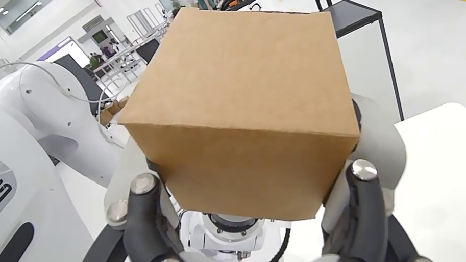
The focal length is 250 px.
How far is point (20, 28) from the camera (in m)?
4.872
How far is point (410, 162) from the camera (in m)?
0.620
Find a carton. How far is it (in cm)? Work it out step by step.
Location: (241, 108)
Edges: (123, 110), (356, 118)
Span in the image = √((356 - 123)² + (118 - 110)²) = 233 px
True span ≈ 7.8 cm
Distance = focal length × true span / span in the image = 250 × 7.8 / 233 = 8.4 cm
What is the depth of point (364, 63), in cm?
98.9
